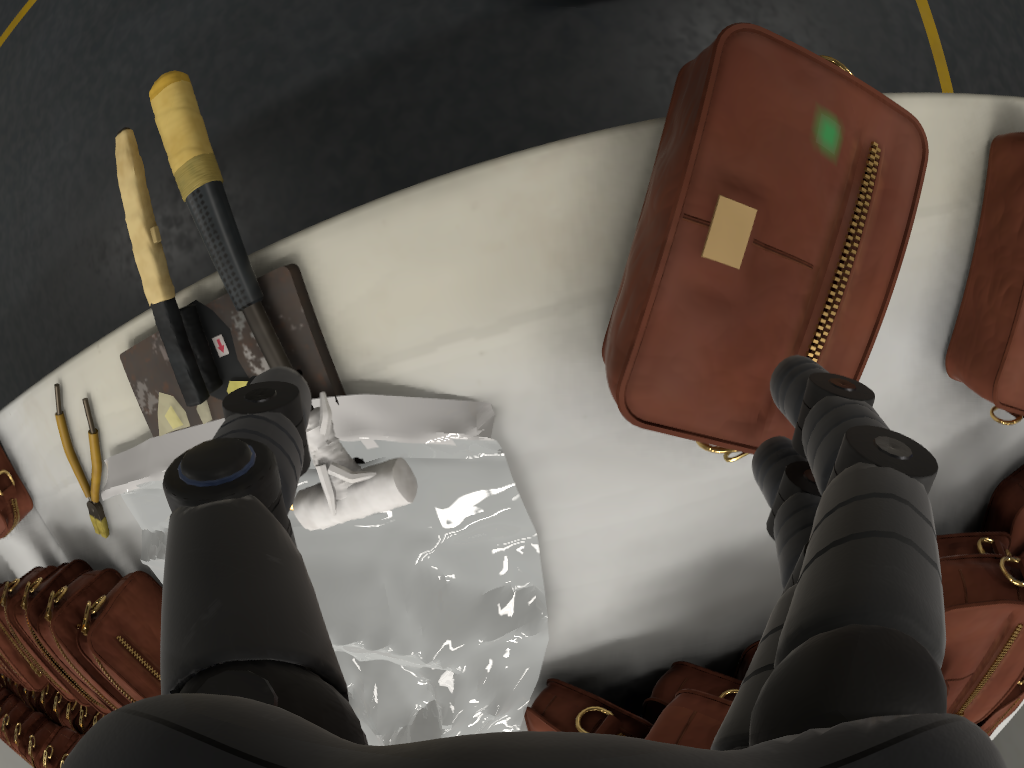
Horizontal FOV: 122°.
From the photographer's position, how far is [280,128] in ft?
2.920

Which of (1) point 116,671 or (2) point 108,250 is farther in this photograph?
(2) point 108,250

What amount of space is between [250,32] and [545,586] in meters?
1.249

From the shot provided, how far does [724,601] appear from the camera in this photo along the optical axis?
0.333m

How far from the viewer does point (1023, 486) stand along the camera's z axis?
0.835 feet

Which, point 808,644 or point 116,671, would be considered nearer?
point 808,644

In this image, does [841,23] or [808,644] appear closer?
[808,644]

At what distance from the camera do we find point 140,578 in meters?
0.359

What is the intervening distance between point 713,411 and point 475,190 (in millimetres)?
161

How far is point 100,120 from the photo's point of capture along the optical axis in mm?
864

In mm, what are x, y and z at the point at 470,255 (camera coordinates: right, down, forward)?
(-22, -68, 249)

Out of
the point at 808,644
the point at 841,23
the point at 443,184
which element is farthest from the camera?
the point at 841,23

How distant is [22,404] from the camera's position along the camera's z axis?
319 millimetres

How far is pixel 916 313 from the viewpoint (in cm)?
23.8

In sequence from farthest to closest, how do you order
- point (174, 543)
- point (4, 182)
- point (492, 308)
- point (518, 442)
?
point (4, 182) > point (518, 442) > point (492, 308) > point (174, 543)

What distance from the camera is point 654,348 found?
195 mm

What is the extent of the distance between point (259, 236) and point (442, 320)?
961mm

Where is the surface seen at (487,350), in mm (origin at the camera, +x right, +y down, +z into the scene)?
(-14, -19, 268)

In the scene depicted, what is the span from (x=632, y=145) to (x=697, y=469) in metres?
0.198

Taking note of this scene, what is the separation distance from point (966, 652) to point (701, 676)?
8.84 inches

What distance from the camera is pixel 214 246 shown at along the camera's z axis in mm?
225

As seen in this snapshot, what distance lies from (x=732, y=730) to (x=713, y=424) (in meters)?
0.163

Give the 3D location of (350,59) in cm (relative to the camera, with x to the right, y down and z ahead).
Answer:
(-34.6, -69.5, 82.9)
